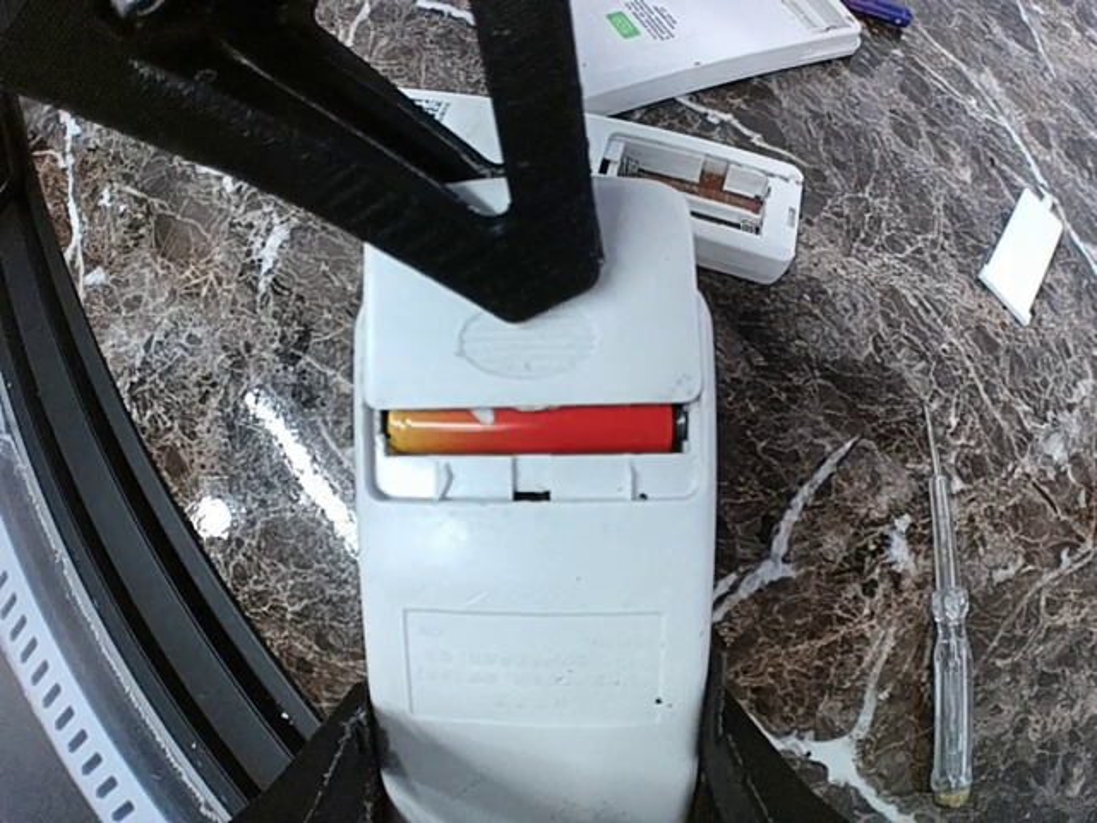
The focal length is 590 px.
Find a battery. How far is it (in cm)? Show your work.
Location: (573, 429)
Edge pixels: (388, 435), (676, 428)
Size in pixels = sqrt((676 - 388)^2 + (435 - 428)^2) = 288 px
True size: about 4.1 cm
Depth = focal length * true size / size in pixels = 590 * 4.1 / 288 = 8.4 cm
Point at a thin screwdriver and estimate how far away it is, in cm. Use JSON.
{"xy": [953, 690], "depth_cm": 13.7}
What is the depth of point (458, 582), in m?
0.081
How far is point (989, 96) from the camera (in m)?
0.179
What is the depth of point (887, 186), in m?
0.175
